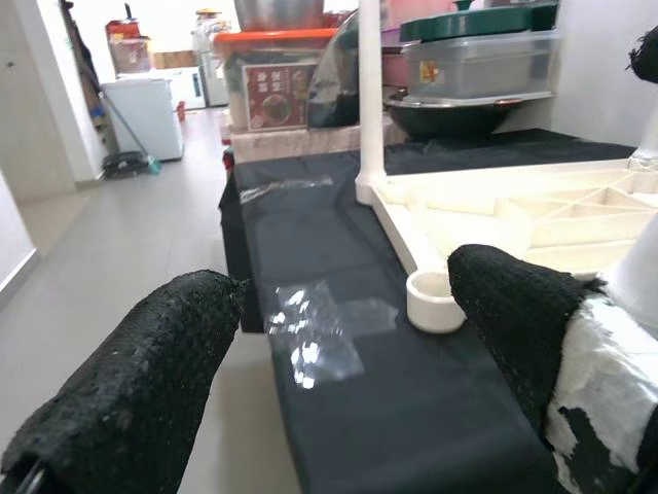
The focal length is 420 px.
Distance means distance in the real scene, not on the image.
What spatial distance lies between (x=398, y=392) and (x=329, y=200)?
0.428 m

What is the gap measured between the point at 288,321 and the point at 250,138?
0.952m

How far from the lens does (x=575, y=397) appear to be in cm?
6.5

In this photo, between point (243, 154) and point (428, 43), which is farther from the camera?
point (243, 154)

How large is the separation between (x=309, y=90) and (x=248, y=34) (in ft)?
0.748

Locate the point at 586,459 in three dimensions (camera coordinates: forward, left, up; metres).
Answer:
(0.065, -0.039, -0.033)

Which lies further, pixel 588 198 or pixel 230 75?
pixel 230 75

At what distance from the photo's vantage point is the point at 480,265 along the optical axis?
92 millimetres

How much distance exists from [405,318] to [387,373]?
2.97 inches

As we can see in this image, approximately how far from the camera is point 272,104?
126.1 cm

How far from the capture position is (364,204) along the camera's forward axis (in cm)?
67.3

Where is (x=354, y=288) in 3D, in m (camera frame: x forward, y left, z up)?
(0.460, -0.023, -0.045)

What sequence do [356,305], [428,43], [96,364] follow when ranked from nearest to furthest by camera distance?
[96,364] < [356,305] < [428,43]

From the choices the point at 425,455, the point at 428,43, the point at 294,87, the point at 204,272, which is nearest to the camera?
the point at 204,272

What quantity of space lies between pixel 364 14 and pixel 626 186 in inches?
18.60

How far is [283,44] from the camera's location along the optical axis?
47.76 inches

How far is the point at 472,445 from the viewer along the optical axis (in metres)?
0.278

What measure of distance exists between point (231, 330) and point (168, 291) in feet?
0.076

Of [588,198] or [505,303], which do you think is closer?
[505,303]

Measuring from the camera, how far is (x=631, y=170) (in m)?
0.675

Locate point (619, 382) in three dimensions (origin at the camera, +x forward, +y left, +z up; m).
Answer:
(0.060, -0.041, -0.019)

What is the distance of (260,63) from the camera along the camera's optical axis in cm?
122.1

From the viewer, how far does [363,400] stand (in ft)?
1.043
